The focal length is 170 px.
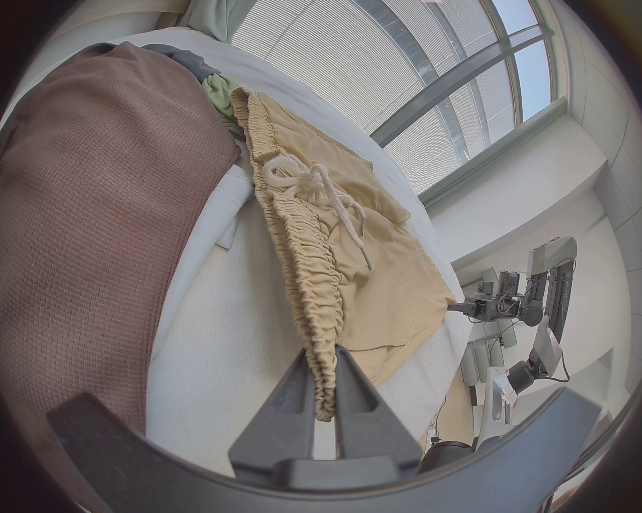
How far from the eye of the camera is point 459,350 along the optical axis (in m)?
0.426

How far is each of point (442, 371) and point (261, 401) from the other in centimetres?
38.5

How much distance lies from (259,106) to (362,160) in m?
0.365

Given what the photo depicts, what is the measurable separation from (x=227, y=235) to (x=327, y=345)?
0.109 meters

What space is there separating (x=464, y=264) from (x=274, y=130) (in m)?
2.671

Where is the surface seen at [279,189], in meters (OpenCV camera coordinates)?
(-0.030, -0.049, 0.118)

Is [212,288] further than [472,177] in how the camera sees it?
No

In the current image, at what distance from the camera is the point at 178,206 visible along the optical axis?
3.39 inches

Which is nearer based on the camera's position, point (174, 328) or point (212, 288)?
point (174, 328)

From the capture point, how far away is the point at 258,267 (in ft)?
0.445

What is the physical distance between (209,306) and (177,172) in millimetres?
91

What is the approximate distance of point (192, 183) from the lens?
0.098 meters

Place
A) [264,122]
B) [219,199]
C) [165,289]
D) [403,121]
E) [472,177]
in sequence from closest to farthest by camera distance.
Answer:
[165,289] → [219,199] → [264,122] → [403,121] → [472,177]

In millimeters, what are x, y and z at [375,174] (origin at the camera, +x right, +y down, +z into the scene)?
(188, -285, 543)

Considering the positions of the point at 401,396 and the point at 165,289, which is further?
the point at 401,396

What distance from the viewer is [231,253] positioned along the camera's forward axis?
0.407 ft

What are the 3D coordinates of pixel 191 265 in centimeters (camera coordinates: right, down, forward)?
(-8.2, 0.5, 9.4)

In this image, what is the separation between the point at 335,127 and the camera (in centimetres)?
50.7

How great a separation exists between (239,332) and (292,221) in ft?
0.262

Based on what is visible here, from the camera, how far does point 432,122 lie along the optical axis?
3.612ft

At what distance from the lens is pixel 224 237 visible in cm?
12.3

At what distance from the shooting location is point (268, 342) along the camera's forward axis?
11.2cm

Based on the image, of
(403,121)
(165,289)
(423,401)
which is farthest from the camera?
(403,121)
